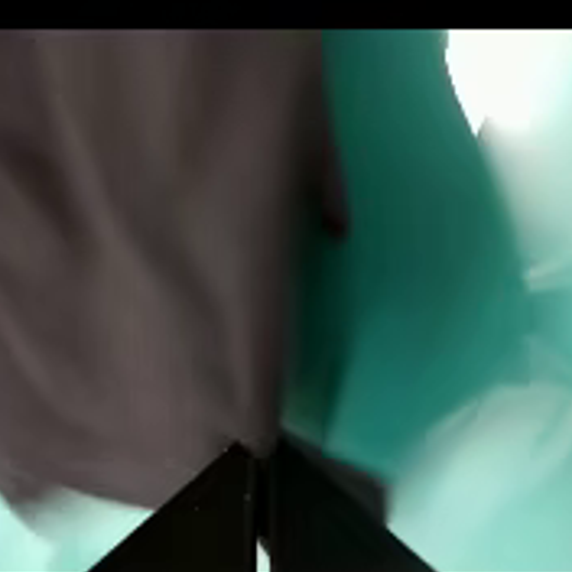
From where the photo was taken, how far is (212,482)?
13.3cm

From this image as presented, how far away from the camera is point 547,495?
22.2cm

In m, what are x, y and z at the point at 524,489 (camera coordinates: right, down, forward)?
(0.071, 0.061, 0.224)

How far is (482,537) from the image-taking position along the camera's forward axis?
0.234m

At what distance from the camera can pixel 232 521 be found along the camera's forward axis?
11.7cm

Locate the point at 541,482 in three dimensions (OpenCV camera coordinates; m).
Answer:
(0.074, 0.058, 0.222)

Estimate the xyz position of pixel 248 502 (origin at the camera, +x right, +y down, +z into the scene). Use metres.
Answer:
(-0.006, 0.037, 0.126)

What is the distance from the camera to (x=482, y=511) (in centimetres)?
23.2

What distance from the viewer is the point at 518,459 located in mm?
223

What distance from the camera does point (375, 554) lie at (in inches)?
4.30

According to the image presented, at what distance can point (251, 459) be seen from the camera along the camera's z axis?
148mm

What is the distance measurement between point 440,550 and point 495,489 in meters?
0.031

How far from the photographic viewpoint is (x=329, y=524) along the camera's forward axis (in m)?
0.119
